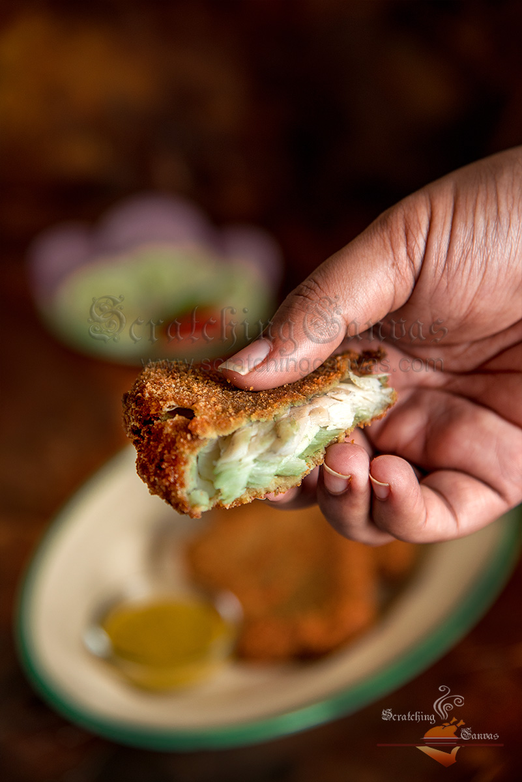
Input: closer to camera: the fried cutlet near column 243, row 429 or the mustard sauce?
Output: The fried cutlet.
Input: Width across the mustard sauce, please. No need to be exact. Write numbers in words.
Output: Six centimetres.
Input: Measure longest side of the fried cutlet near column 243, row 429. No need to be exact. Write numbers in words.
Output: Eight centimetres.
